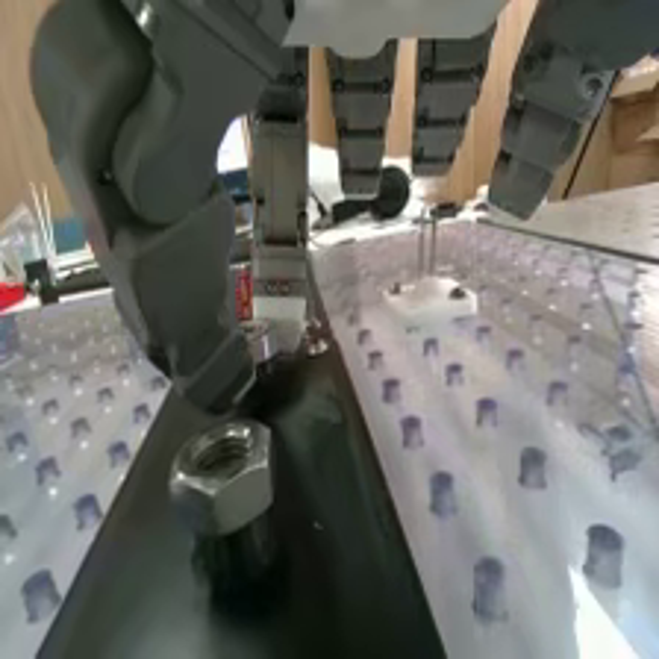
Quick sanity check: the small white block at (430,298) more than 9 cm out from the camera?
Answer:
yes
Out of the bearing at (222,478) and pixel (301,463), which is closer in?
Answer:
the bearing at (222,478)
